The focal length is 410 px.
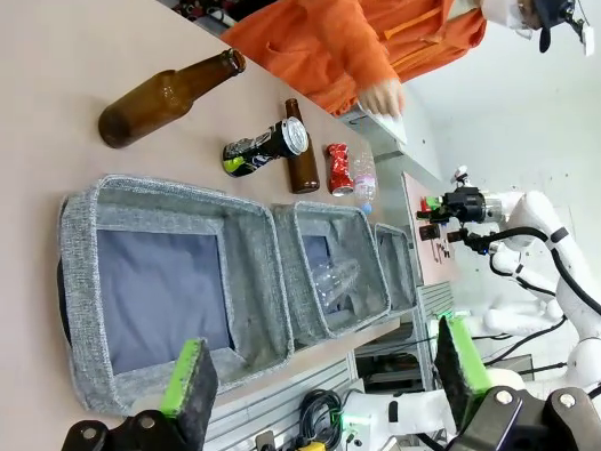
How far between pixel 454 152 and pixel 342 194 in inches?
111.75

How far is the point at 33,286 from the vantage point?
13.01 inches

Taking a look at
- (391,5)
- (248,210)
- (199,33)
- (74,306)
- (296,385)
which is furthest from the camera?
(296,385)

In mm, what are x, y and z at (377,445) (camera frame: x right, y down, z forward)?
(206, 594, 993)

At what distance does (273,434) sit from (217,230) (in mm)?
492

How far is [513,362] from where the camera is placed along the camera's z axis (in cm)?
237.4

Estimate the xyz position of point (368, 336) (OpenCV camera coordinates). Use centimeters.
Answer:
(16.6, 27.2, 98.1)

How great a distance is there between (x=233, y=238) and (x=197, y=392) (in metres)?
0.474

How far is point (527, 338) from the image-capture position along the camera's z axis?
179.6cm

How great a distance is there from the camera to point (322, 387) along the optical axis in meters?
1.009

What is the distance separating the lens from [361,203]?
44.26 inches

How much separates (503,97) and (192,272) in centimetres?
331.8

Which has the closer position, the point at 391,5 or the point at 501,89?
the point at 391,5

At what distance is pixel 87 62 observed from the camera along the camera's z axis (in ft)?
1.401

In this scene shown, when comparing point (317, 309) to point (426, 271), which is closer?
point (317, 309)

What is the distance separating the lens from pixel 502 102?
3.116m

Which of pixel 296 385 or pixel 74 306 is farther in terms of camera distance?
pixel 296 385

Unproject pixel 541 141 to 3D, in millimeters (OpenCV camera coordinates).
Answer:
(2046, -728, 3070)

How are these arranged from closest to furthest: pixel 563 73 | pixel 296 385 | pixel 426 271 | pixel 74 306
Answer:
pixel 74 306, pixel 296 385, pixel 426 271, pixel 563 73

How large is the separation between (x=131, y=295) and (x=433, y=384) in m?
1.938

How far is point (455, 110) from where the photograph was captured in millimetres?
3277

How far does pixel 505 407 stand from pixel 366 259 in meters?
0.772

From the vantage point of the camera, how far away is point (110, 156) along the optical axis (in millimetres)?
443
